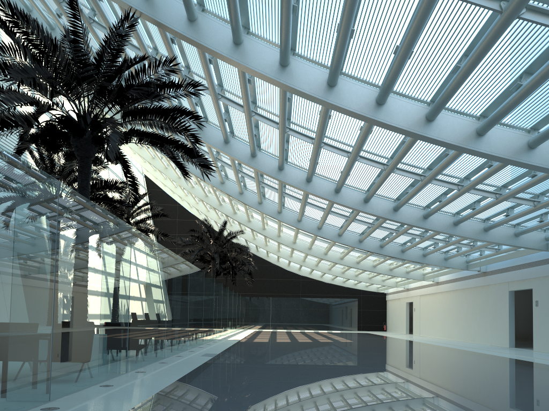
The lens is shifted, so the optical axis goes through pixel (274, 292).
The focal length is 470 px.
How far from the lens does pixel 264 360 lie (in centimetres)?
1161

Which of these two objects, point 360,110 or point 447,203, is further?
point 447,203

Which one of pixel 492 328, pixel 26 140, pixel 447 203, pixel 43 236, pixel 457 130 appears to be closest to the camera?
pixel 43 236

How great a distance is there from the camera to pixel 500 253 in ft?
57.6

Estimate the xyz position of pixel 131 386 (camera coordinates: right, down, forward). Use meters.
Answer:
(-2.13, 1.40, 6.94)

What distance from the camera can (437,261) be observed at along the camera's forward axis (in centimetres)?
2060

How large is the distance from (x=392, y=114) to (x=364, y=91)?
660 millimetres

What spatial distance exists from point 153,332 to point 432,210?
8749mm

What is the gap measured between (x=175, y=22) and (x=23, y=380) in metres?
7.06

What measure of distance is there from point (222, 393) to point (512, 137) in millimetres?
6897

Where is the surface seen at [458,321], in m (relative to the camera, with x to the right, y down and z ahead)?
(9.35, 1.50, 23.73)

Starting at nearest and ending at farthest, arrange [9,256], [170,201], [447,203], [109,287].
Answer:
[9,256]
[109,287]
[447,203]
[170,201]

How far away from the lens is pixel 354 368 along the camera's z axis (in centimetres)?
1014

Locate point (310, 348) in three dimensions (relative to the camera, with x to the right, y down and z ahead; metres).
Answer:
(1.28, 2.01, 16.82)

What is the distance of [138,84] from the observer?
8.64 meters

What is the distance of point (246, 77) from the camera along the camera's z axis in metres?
9.89

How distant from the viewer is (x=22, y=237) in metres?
4.85

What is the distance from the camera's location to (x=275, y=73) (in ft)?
28.2

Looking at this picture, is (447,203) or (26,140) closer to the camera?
(26,140)

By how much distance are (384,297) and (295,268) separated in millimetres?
7928

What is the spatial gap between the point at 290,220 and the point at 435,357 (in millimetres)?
9523

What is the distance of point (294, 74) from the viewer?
8.60 meters

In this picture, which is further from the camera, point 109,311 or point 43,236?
point 109,311
